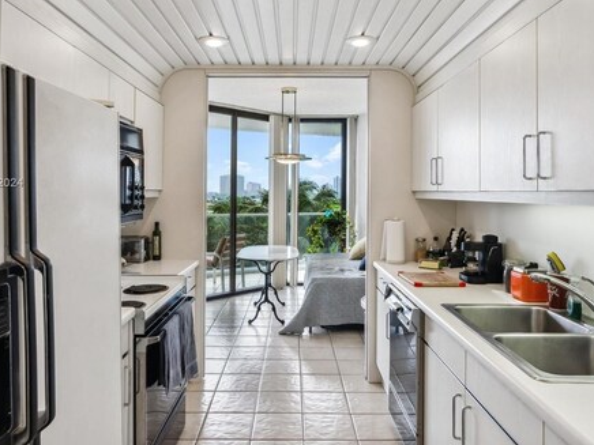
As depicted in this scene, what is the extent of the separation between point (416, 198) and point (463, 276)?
3.03ft

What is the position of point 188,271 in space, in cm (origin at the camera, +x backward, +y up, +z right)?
(-316, -33, -76)

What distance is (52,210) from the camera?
1112 mm

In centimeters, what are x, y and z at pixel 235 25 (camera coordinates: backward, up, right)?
(-249, 113, -36)

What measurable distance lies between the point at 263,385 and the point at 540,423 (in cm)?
252

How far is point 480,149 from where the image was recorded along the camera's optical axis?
2.37 m

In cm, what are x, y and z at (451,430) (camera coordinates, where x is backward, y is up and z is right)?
(-202, -87, 65)

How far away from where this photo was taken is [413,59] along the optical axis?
3.18 meters

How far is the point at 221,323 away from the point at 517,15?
4.19 m

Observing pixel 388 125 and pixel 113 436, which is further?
pixel 388 125

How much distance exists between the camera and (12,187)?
951mm

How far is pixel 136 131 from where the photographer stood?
2.65 meters

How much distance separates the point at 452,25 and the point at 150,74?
209 centimetres

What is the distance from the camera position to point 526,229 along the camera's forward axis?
265cm

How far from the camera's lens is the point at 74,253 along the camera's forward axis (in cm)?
124

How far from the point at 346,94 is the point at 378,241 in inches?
88.2

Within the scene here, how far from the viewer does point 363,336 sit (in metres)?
4.70

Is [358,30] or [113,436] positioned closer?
[113,436]

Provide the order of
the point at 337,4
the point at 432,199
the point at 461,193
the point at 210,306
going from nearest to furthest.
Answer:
the point at 337,4
the point at 461,193
the point at 432,199
the point at 210,306

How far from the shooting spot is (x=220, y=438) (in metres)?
2.81

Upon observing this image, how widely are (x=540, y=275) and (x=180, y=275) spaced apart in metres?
2.00

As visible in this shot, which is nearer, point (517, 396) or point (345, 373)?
point (517, 396)

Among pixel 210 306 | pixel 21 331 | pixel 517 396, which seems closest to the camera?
pixel 21 331
